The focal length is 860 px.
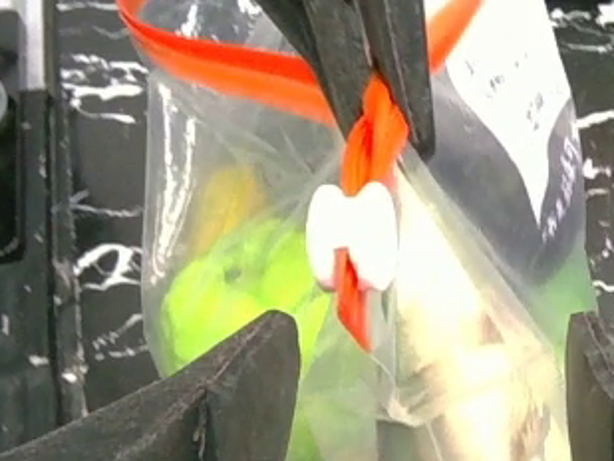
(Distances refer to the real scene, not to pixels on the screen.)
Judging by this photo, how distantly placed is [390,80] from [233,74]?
2.19 inches

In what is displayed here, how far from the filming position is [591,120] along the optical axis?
1.591 ft

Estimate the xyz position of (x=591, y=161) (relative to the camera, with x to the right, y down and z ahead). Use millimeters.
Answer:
(159, -39, 465)

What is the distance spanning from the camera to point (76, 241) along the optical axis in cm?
47.1

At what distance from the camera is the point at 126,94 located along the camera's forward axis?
0.535 metres

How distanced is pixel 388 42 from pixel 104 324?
12.32 inches

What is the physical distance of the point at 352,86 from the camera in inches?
6.10

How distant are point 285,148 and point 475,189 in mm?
58

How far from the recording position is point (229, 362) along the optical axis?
0.382 feet

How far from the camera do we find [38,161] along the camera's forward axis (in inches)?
19.84

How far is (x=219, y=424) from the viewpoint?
0.101 metres

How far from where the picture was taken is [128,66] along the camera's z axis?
0.552 meters

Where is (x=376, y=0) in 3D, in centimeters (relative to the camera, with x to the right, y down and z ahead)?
(1.3, -4.0, 15.2)

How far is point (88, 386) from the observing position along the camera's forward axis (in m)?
0.418

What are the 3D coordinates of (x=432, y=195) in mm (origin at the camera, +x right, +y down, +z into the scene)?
(25, -7, 166)
